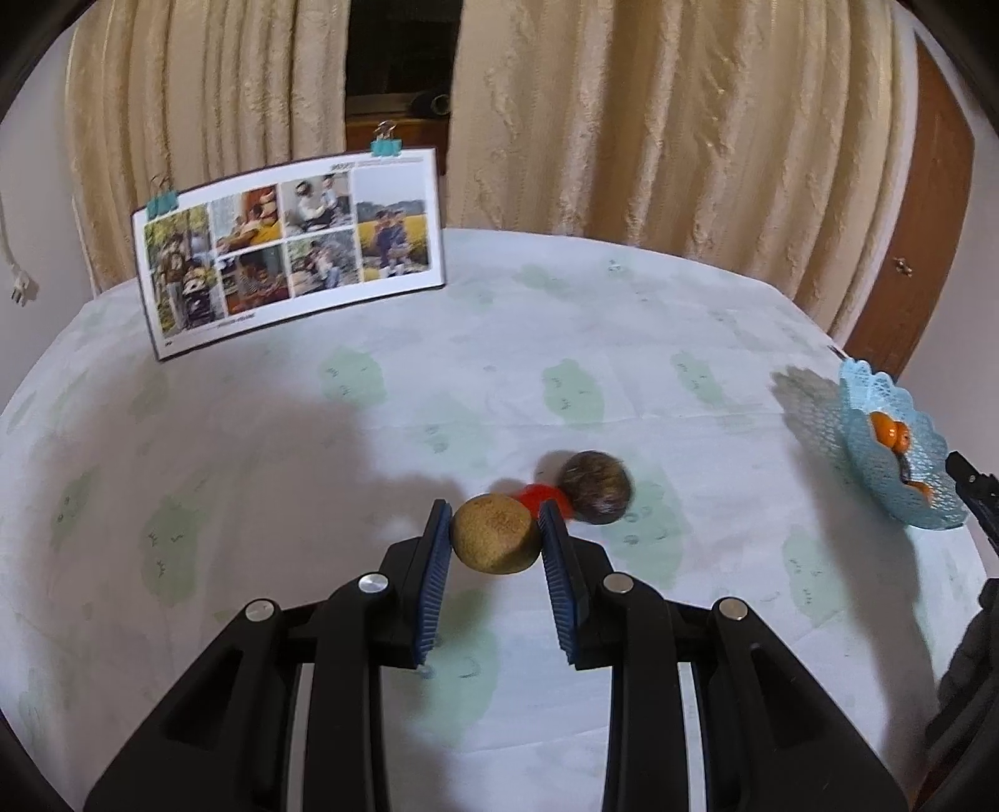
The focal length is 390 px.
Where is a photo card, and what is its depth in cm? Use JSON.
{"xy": [288, 250], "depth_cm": 27.5}
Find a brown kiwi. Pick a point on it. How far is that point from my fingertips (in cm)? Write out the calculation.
Where the fingertips would meet: pixel (494, 512), depth ≈ 13.1 cm
Brown kiwi: pixel (495, 533), depth ≈ 10.6 cm
Ahead = object depth - fingertip depth = 10.6 - 13.1 = -2.5 cm
Right of the fingertips ≈ 0.0 cm
Down from the fingertips ≈ 0.0 cm
Distance = √(ahead² + right² + down²) = √((-2.5)² + 0.0² + 0.0²) = 2.5 cm
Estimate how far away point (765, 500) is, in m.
0.202
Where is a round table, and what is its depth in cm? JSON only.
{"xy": [250, 438], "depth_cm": 20.3}
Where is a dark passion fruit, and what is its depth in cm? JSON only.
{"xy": [594, 486], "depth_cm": 17.3}
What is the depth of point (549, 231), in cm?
59.7
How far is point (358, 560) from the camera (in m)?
0.159
